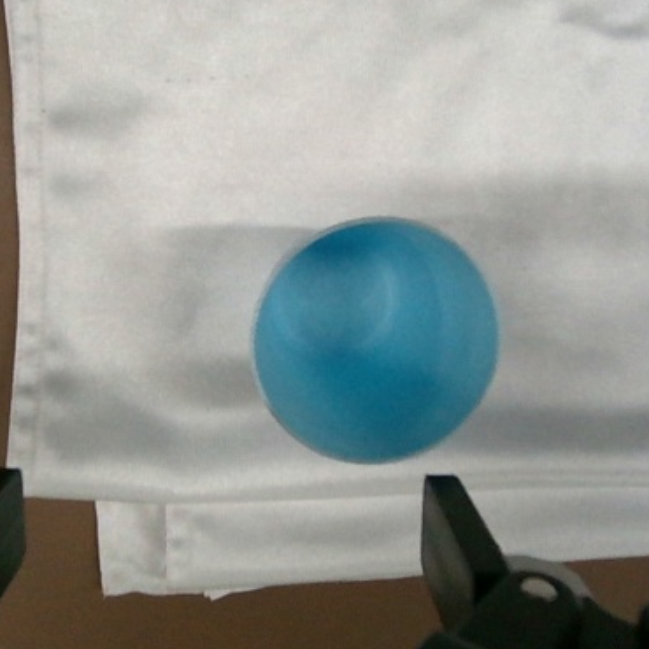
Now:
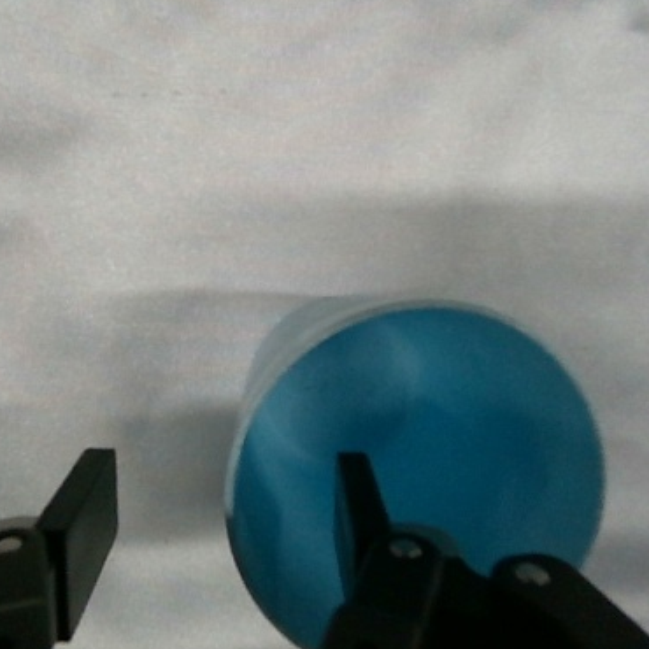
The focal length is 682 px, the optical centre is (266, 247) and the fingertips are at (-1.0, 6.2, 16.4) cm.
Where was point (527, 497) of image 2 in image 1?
[450, 369]
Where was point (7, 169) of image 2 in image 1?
[90, 136]
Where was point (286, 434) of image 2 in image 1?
[295, 329]
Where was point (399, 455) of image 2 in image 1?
[377, 344]
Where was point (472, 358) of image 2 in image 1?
[428, 269]
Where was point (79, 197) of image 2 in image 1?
[143, 156]
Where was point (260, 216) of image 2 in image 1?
[275, 169]
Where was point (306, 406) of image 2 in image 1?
[310, 311]
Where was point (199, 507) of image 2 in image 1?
[232, 384]
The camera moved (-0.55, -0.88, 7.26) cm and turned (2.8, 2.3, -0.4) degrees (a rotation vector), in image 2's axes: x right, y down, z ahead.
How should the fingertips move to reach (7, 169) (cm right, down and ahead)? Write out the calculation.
Match in image 1: (90, 136)
Lens distortion: small
With the camera's turn undone = (90, 136) rotated by (-2.8, -2.3, 0.4) degrees = (62, 168)
Disparity in x = 62 - 7 = 55 px
Pixels from centre = 62 - 266 = -204 px
Depth = (focal length · move right - pixels from centre · move ahead) / disparity = (682 · (-0.55) - (-204) · 7.26) / 55 = (-375.1 - (-1481.04)) / 55 = 1105.94 / 55 = 20.1 cm
Right of the camera = (x - centre x) · depth / focal length = (7 - 266) · 20.1 / 682 = -7.6 cm
Down from the camera = (y - centre y) · depth / focal length = (169 - 247) · 20.1 / 682 = -2.3 cm
Offset = (right, down, depth) - fingertips = (-7.6, -2.3, 20.1) - (-1.0, 6.2, 16.4) = (-6.6, -8.5, 3.7) cm
Would closing now pinch that exact spot? no
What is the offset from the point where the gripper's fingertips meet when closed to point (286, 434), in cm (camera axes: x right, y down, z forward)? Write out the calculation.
Match in image 1: (295, 329)
Lens distortion: small
With the camera's turn undone = (295, 329) rotated by (-2.8, -2.3, 0.4) degrees = (267, 363)
Disparity in y = 363 - 434 = -71 px
Pixels from centre = 363 - 247 = 116 px
Depth = (focal length · move down - pixels from centre · move ahead) / disparity = (682 · (-0.88) - 116 · 7.26) / (-71) = (-600.16 - 842.16) / (-71) = -1442.32 / (-71) = 20.3 cm
Right of the camera = (x - centre x) · depth / focal length = (286 - 266) · 20.3 / 682 = 0.6 cm
Down from the camera = (y - centre y) · depth / focal length = (434 - 247) · 20.3 / 682 = 5.6 cm
Offset = (right, down, depth) - fingertips = (0.6, 5.6, 20.3) - (-1.0, 6.2, 16.4) = (1.6, -0.6, 3.9) cm
Would closing now pinch that exact spot? no
